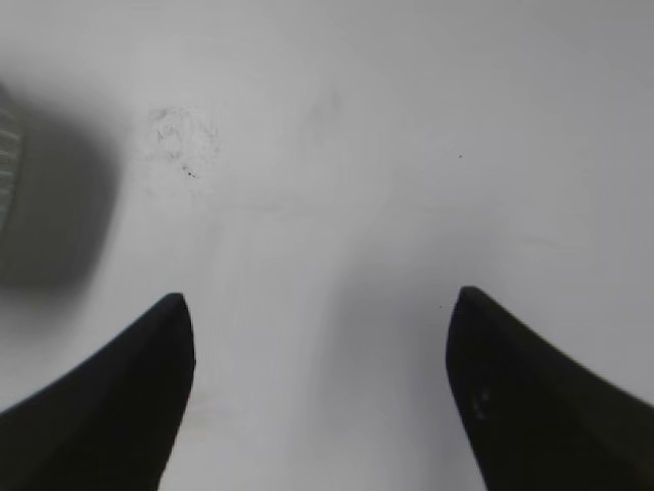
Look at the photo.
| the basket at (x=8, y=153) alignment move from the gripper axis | 20.8 cm to the left, 2.3 cm down |
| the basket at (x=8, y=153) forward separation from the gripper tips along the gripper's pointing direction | 23.6 cm |
